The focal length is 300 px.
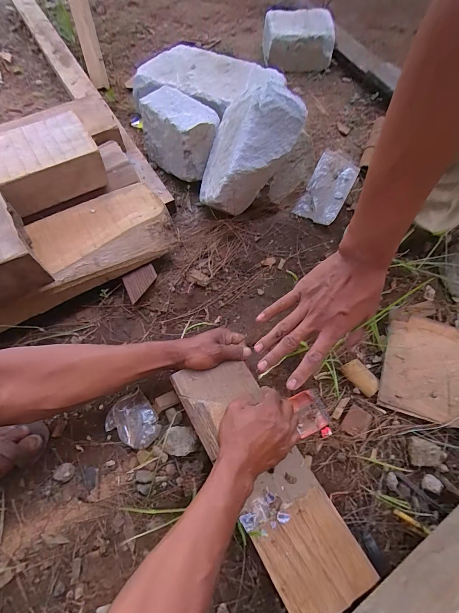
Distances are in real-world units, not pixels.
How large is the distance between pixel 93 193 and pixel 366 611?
756mm

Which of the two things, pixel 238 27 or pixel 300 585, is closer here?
pixel 300 585

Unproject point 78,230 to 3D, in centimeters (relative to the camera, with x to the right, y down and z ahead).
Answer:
(-28.0, -14.0, 55.8)

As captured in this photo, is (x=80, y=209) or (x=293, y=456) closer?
(x=293, y=456)

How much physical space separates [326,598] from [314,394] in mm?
282

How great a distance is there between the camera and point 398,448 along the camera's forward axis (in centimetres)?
51.5

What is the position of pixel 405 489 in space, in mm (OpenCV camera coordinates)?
(288, 301, 488)

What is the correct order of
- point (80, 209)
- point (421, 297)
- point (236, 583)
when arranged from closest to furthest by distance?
point (236, 583) < point (80, 209) < point (421, 297)

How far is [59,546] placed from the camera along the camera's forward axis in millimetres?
429

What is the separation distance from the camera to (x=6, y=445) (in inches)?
17.83

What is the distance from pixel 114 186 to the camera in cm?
60.8

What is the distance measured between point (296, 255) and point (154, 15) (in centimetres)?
100.7

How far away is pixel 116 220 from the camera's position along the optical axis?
1.875 feet

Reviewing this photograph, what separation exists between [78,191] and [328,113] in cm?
71.1

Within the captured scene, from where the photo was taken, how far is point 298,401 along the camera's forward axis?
547 mm

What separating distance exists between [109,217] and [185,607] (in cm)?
57.4

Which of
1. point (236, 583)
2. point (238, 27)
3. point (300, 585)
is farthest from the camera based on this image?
point (238, 27)

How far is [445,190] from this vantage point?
23.91 inches

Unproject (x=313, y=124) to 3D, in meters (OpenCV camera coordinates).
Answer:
(0.223, -0.485, 0.852)

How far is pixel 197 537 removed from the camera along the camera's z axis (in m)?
0.296

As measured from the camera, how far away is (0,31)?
953 mm

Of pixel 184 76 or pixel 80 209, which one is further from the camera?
pixel 184 76

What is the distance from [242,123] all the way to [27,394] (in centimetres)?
53.0
